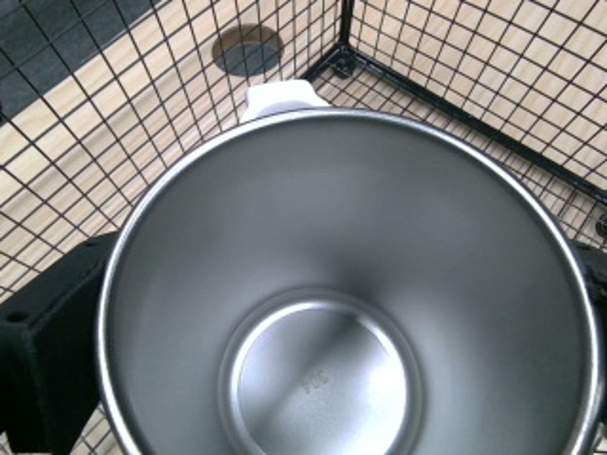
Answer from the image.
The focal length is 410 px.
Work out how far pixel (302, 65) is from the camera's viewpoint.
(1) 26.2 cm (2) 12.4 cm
(1) 26.2 cm
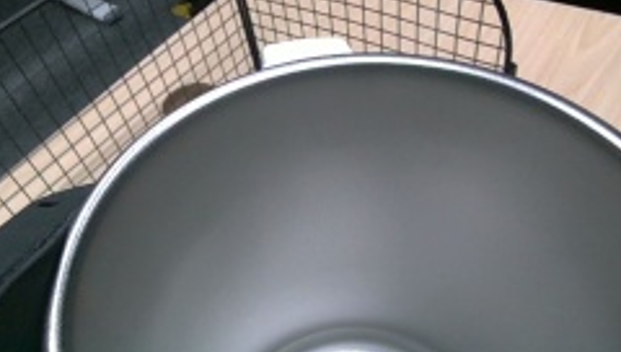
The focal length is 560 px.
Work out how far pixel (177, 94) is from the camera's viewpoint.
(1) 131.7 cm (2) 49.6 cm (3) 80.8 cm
(2) 49.6 cm
